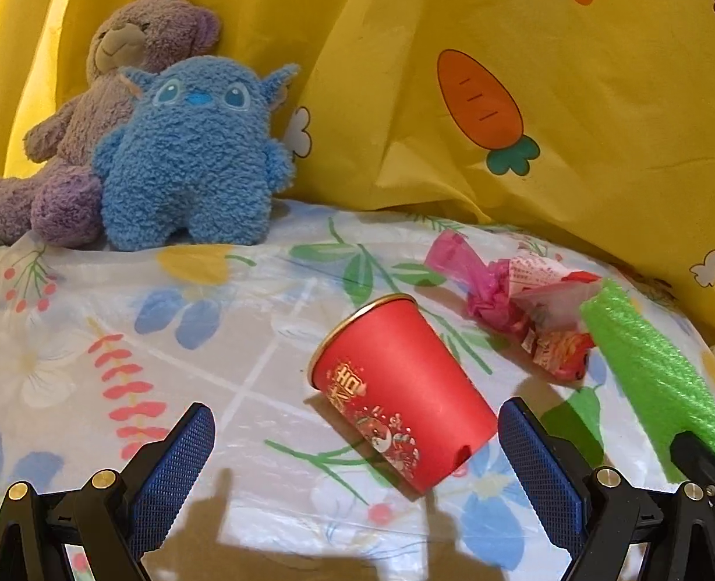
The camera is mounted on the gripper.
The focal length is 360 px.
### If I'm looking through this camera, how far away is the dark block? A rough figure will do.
not visible

### At which pixel can you see a purple teddy bear, and how far away, in centimeters?
x=88, y=129, 31 cm

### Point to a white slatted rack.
no white slatted rack in this image

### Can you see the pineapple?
no

### At which pixel can you see the red paper cup, and how far away, in centimeters?
x=400, y=391, 15 cm

